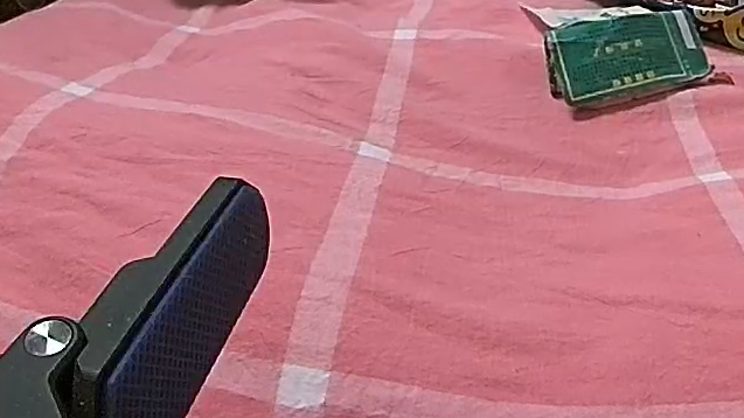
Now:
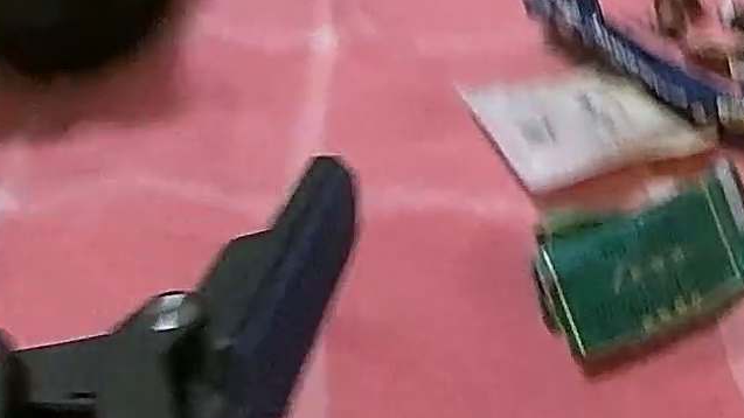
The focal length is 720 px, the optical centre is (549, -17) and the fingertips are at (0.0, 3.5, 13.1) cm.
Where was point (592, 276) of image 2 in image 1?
[581, 46]
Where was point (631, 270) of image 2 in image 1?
[606, 47]
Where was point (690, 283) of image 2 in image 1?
[647, 64]
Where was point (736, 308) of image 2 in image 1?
[682, 95]
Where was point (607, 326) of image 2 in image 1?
[590, 82]
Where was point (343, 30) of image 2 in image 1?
out of view
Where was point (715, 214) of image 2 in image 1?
[669, 32]
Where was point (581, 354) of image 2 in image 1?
[570, 98]
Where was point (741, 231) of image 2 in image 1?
[689, 49]
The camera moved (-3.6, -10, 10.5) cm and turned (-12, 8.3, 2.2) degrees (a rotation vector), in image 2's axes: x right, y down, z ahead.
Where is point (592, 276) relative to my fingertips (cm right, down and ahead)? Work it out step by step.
In image 1: (581, 46)
Lens distortion: large, but it mostly cancels out here
Corrected for the turn = (581, 46) rotated by (12, -8.3, -2.2) degrees = (475, -105)
Shift in y = -105 − 276 = -381 px
Pixels from centre = -105 − (-17) = -88 px
Depth = (focal length × move down − pixels from centre × move ahead) / shift = (720 × (-10) − (-88) × 10.5) / (-381) = (-7200 − (-924)) / (-381) = -6276 / (-381) = 16.5 cm
Right of the camera ≈ 1.0 cm
Down from the camera ≈ 7.1 cm
Offset = (right, down, depth) − fingertips = (1.0, 7.1, 16.5) − (0.0, 3.5, 13.1) = (1.0, 3.6, 3.4) cm
If I closed now, would that point be between the fingertips? no
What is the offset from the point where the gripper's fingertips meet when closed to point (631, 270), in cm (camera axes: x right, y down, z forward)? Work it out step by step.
In image 1: (606, 47)
Lens distortion: large, but it mostly cancels out here
Corrected for the turn = (606, 47) rotated by (12, -8.3, -2.2) degrees = (501, -105)
Shift in y = -105 − 270 = -375 px
Pixels from centre = -105 − (-17) = -88 px
Depth = (focal length × move down − pixels from centre × move ahead) / shift = (720 × (-10) − (-88) × 10.5) / (-375) = (-7200 − (-924)) / (-375) = -6276 / (-375) = 16.7 cm
Right of the camera ≈ 2.0 cm
Down from the camera ≈ 7.1 cm
Offset = (right, down, depth) − fingertips = (2.0, 7.1, 16.7) − (0.0, 3.5, 13.1) = (2.0, 3.6, 3.6) cm
If I closed now, would that point be between the fingertips? no
